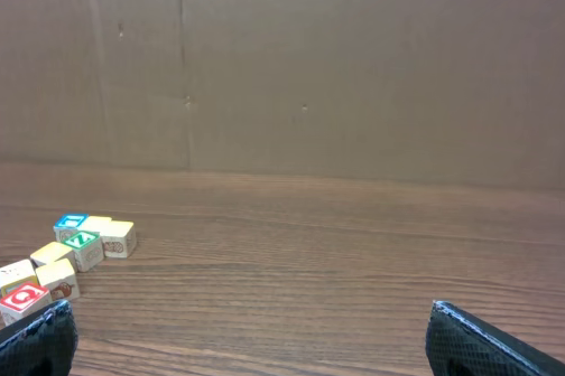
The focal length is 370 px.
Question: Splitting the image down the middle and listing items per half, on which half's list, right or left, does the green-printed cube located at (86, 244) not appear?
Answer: Right

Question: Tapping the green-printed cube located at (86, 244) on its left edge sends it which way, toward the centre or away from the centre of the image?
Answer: Toward the centre

